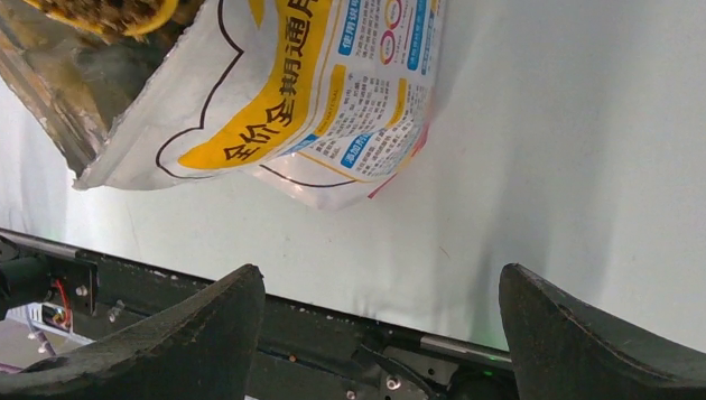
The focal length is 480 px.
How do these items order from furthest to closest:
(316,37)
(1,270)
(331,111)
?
(1,270) > (331,111) > (316,37)

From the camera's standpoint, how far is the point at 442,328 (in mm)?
445

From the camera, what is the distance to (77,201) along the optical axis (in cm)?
65.2

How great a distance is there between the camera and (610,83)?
36.4cm

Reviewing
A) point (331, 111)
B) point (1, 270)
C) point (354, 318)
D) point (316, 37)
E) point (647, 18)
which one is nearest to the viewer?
point (316, 37)

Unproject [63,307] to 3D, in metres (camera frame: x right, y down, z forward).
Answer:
(-0.395, 0.147, 0.674)

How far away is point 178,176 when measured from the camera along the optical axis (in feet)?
0.813

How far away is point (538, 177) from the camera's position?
394 millimetres

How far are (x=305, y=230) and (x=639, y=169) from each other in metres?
0.310

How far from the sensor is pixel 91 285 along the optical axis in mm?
647

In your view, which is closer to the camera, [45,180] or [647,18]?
[647,18]

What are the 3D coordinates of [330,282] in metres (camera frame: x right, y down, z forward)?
(-0.023, 0.085, 0.494)

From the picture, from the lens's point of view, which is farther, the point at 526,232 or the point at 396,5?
the point at 526,232

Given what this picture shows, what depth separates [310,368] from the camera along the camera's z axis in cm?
50.9

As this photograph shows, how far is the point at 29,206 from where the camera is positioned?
2.297 feet

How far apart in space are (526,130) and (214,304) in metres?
0.345

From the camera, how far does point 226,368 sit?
0.115 metres

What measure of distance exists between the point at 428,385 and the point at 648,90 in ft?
1.026

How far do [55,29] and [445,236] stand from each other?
322mm

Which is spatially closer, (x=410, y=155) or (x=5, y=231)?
(x=410, y=155)

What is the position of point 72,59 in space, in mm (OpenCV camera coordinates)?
(-120, -60, 214)

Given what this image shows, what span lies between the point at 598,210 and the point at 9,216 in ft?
2.552

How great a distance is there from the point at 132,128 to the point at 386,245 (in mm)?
294
